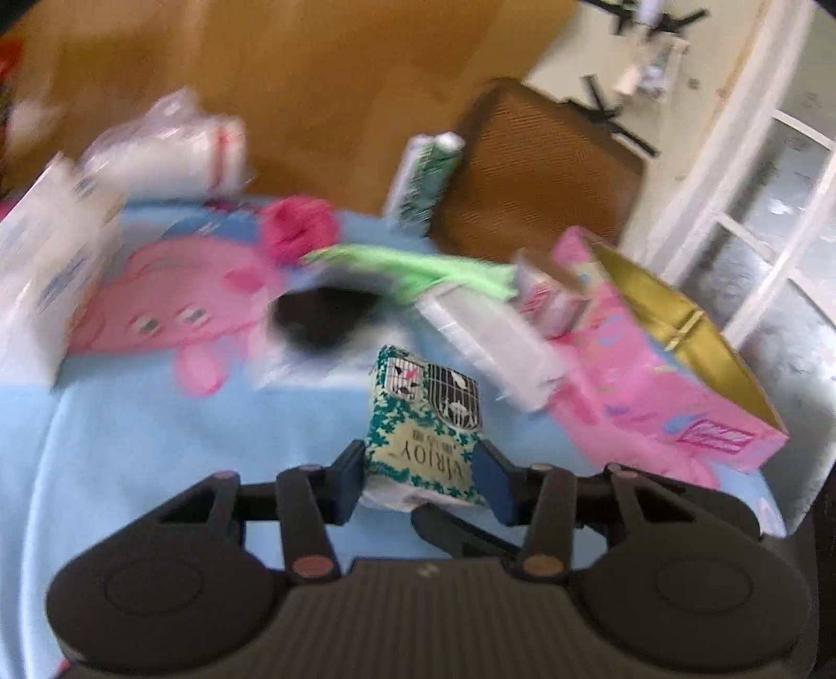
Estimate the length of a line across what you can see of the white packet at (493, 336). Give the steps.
Actual size ≈ 10.8 cm
Edge pixels: (440, 286), (553, 394)
Apparent size = √((553 - 440)² + (394 - 286)²) = 156 px
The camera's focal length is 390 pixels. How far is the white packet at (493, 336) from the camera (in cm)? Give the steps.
Depth = focal length × actual size / apparent size = 390 × 10.8 / 156 = 27.0 cm
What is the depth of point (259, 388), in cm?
19.3
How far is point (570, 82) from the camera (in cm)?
42.7
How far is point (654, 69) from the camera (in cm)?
36.3
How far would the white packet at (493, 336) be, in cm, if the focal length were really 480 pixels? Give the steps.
Depth = focal length × actual size / apparent size = 480 × 10.8 / 156 = 33.2 cm
